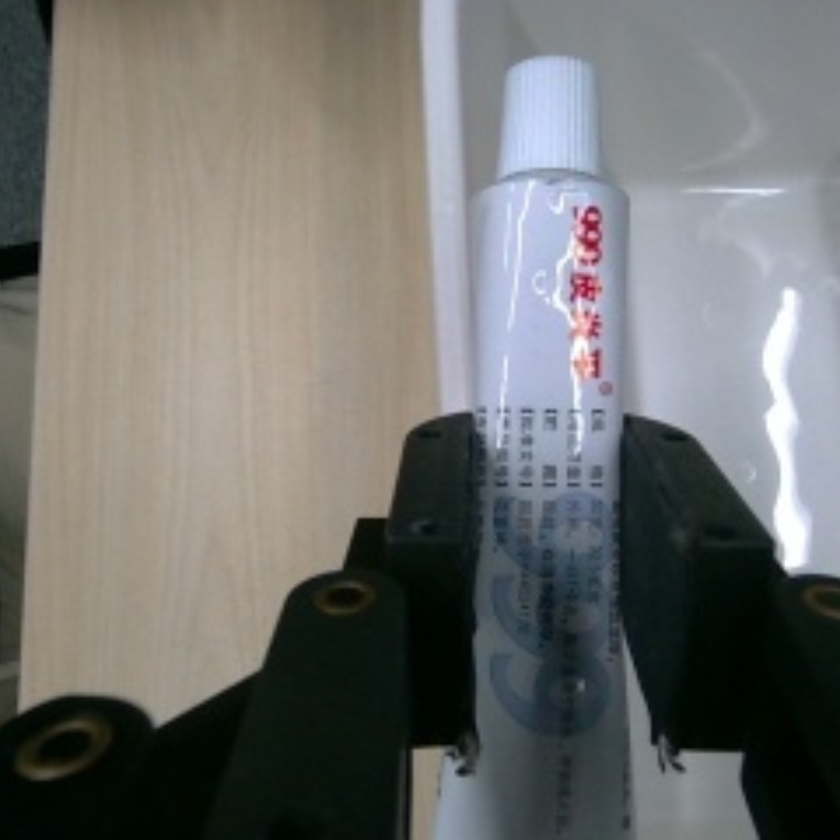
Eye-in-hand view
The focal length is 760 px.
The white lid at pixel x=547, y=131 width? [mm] 14
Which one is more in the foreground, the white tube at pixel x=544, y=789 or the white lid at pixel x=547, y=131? white tube
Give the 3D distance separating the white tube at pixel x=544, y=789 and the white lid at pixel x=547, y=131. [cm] 8.8
